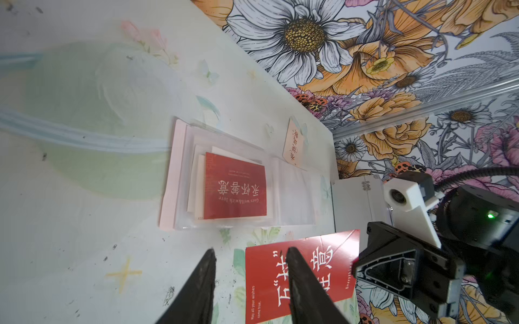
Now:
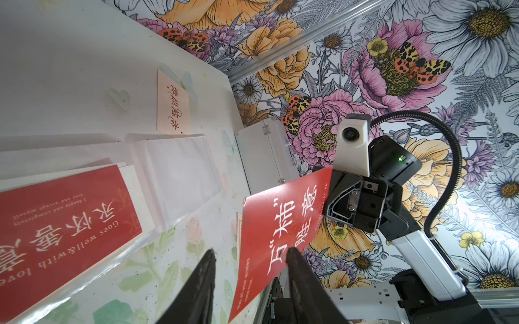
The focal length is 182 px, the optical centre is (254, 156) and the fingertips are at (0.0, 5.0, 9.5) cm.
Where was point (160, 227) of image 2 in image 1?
[273, 220]
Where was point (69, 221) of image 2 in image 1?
[242, 185]
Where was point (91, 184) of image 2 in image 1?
[253, 171]
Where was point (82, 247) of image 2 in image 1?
[243, 203]
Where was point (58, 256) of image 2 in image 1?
[236, 200]
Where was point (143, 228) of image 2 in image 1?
[267, 213]
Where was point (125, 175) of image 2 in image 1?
[266, 174]
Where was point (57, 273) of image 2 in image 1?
[233, 209]
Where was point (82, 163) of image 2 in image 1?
[251, 157]
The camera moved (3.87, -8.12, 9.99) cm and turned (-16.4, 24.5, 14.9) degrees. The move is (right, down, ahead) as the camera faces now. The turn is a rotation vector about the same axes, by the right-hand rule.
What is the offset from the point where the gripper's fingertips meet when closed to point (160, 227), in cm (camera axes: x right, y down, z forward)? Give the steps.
In image 1: (273, 220)
Lens distortion: small
With the camera's turn undone = (273, 220) rotated by (16.4, -24.5, -14.9) degrees = (204, 170)
Disparity in y = 170 - 227 = -57 px
Pixels from centre = 170 - 156 = 14 px
Depth = (focal length * move down - pixels from centre * move ahead) / disparity = (182 * (-8.12) - 14 * 9.99) / (-57) = (-1477.84 - 139.86) / (-57) = -1617.7 / (-57) = 28.4 cm
Right of the camera ~ -14.6 cm
Down from the camera ~ 10.4 cm
Offset = (right, down, depth) - fingertips = (-14.6, 10.4, 28.4) - (0.0, 5.0, 9.5) = (-14.6, 5.4, 18.9) cm
Between the fingers? no
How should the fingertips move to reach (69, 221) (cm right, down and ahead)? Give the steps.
In image 1: (242, 185)
Lens distortion: small
With the camera's turn undone = (242, 185) rotated by (16.4, -24.5, -14.9) degrees = (159, 146)
Disparity in x = 159 - 69 = 90 px
Pixels from centre = 159 - 254 = -95 px
Depth = (focal length * move right - pixels from centre * move ahead) / disparity = (182 * 3.87 - (-95) * 9.99) / 90 = (704.34 - (-949.05)) / 90 = 1653.39 / 90 = 18.4 cm
Right of the camera ~ -18.7 cm
Down from the camera ~ 6.1 cm
Offset = (right, down, depth) - fingertips = (-18.7, 6.1, 18.4) - (0.0, 5.0, 9.5) = (-18.7, 1.1, 8.9) cm
Between the fingers? no
